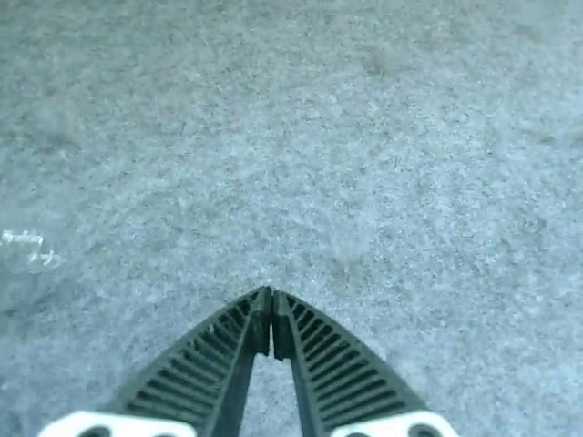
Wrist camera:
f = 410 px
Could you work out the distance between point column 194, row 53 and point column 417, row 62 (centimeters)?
14.1 cm
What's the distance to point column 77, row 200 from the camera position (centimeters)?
19.4 cm
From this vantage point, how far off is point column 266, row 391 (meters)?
0.157 m
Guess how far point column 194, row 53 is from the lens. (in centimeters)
25.3 cm
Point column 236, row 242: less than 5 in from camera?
no
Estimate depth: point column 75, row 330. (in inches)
6.4 in
